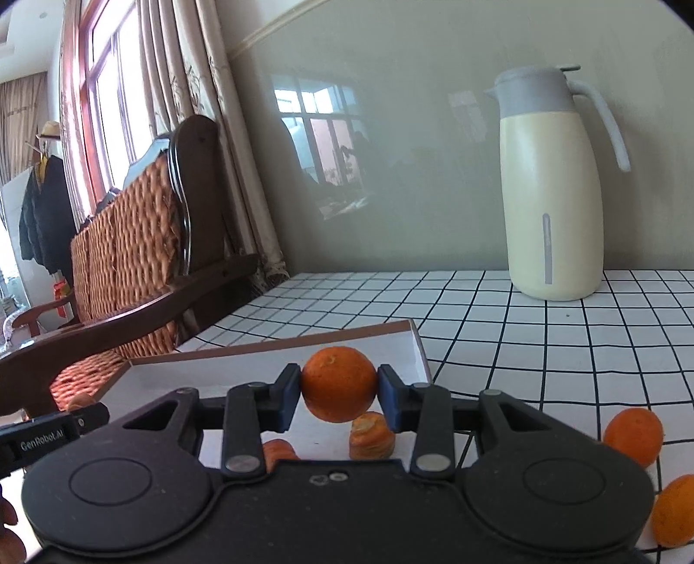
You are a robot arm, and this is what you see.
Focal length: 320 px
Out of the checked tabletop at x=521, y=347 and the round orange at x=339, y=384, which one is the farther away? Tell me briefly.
The checked tabletop is the farther one.

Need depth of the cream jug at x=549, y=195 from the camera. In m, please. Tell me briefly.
That's 0.278 m.

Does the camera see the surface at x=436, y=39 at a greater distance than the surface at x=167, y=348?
No.

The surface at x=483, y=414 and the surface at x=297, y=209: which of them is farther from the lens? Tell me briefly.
That would be the surface at x=297, y=209.

